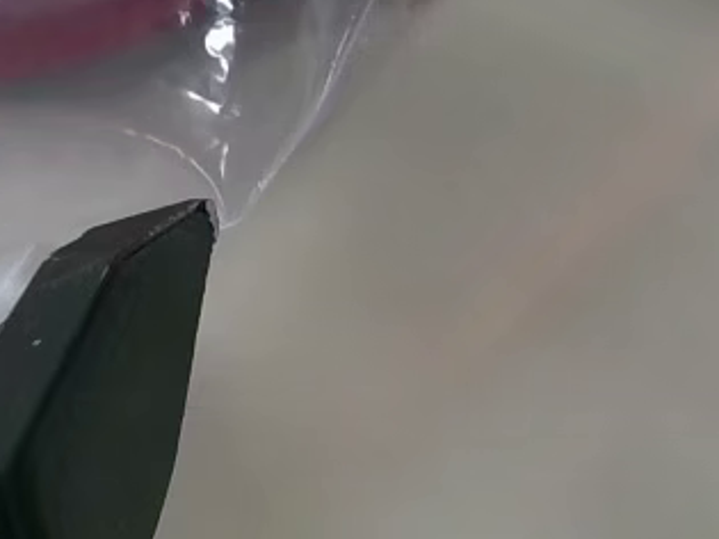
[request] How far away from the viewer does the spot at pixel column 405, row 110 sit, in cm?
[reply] approx. 20.0 centimetres
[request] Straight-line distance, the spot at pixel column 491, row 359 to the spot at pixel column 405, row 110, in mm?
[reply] approx. 64 millimetres
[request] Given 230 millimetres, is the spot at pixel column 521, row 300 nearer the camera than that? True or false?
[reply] true
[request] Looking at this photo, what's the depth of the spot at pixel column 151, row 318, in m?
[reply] approx. 0.084 metres
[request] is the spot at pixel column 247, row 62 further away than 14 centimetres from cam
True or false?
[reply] true
